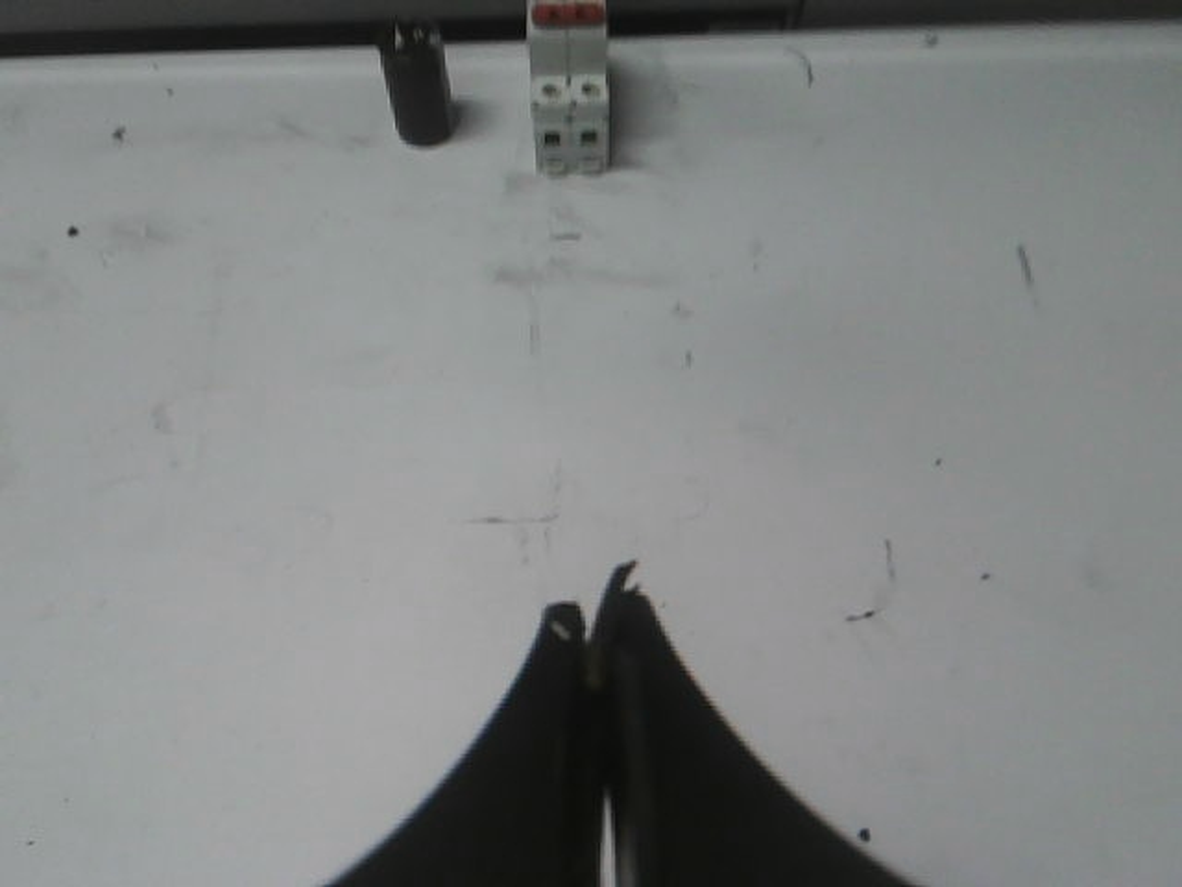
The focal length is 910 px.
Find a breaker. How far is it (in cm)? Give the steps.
Position in the image: (580, 63)
Opposite edges: (530, 88), (606, 85)
Size in pixels = √((606 − 530)² + (88 − 85)²) = 76 px
Real size ≈ 3.4 cm
Depth = focal length × real size ÷ size in pixels = 910 × 3.4 ÷ 76 = 40.7 cm
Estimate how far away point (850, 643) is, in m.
0.329
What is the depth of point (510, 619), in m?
0.335
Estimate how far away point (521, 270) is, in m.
0.420
